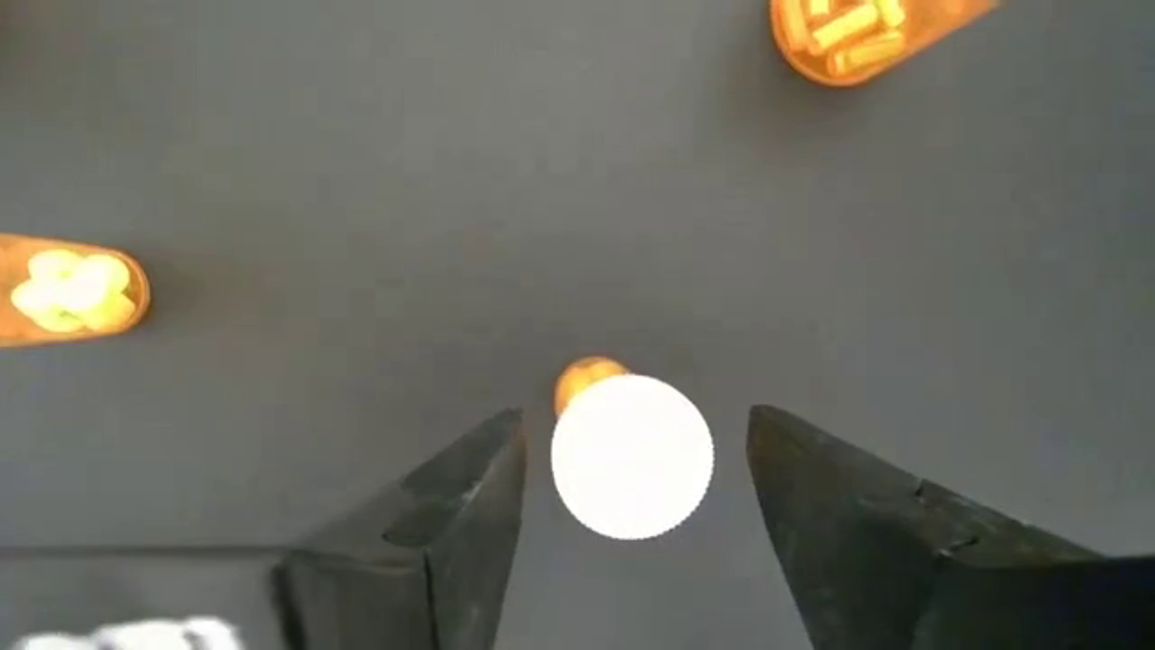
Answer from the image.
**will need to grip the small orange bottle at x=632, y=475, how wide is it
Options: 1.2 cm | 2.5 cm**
2.5 cm

